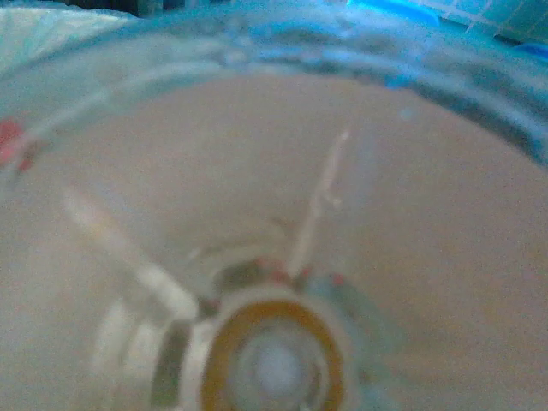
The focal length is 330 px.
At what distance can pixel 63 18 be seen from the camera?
0.17 m

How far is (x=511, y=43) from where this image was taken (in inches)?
15.55
